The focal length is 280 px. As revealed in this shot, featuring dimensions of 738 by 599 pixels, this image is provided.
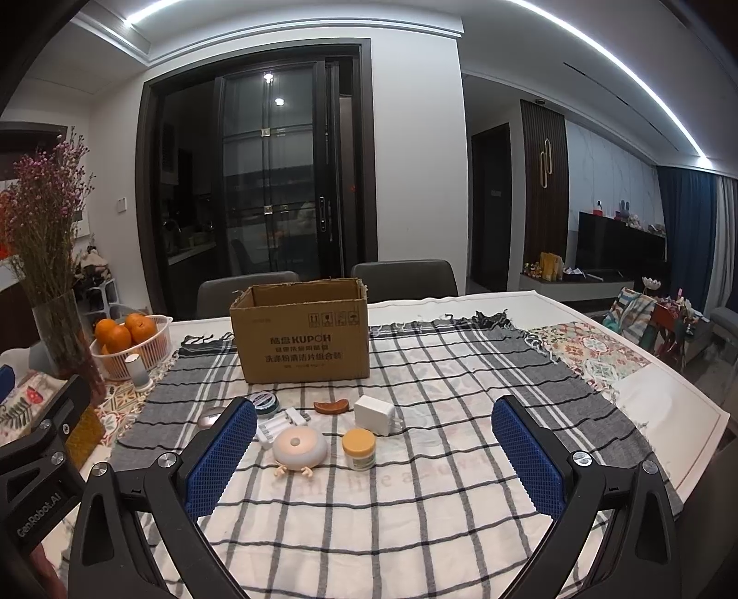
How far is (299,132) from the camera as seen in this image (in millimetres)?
1441

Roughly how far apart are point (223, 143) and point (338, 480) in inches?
74.59

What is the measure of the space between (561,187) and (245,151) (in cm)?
308.1

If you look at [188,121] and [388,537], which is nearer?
[388,537]

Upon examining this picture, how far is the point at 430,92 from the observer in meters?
1.336

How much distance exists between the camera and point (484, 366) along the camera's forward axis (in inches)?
20.70

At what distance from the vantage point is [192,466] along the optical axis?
6.4 cm

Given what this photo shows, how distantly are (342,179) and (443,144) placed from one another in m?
0.668

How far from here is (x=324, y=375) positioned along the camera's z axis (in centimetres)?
49.5

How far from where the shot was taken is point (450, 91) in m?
1.345

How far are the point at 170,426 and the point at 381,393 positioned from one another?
1.218ft

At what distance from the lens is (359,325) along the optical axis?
0.464 metres

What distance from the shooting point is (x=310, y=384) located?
1.624 feet

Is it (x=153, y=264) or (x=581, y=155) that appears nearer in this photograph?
(x=153, y=264)

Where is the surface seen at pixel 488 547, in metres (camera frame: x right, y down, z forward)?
(0.117, 0.233, 0.199)

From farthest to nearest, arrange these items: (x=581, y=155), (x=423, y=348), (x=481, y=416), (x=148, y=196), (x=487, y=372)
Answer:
(x=581, y=155), (x=148, y=196), (x=423, y=348), (x=487, y=372), (x=481, y=416)

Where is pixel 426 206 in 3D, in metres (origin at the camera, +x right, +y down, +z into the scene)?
(0.326, -0.672, 1.617)
